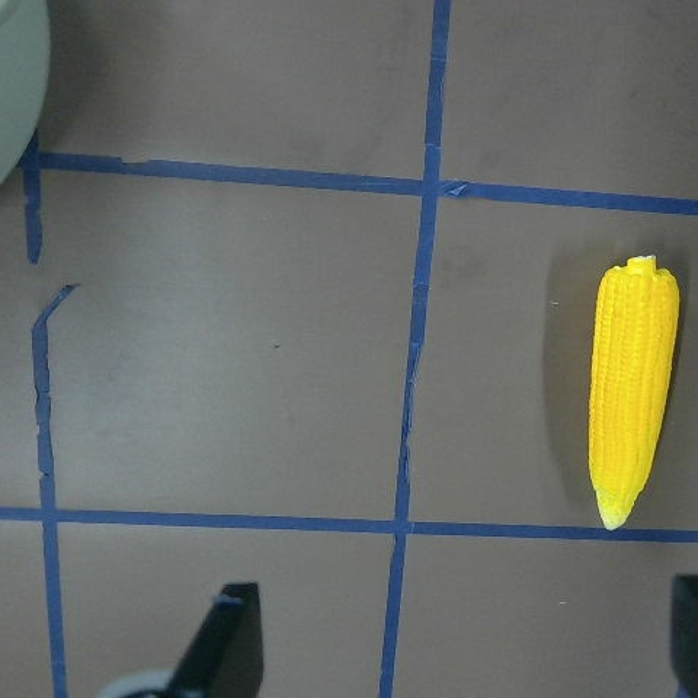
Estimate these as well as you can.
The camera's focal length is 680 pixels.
**Sideways, where's the corn at (639, 294) compared to the fingertips? Give it in cm. Roughly is fine. Write numbers in words.**
Right by thirteen centimetres.

**How far forward, along the gripper's axis, is the corn at (639, 294) from the tips of the jaws? Give it in cm. Roughly is fine. Write numbers in words.**
Twenty-six centimetres.

